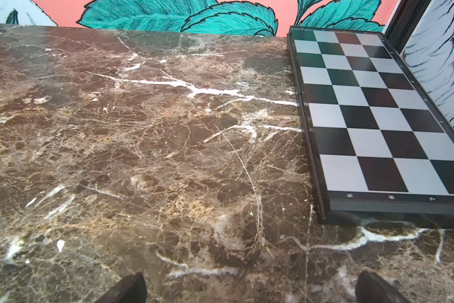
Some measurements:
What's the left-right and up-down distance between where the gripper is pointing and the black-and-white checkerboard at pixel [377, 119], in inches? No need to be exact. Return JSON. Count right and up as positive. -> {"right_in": 5, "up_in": 1}
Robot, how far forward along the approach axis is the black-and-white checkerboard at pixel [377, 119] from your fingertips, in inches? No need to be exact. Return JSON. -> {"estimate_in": 5}
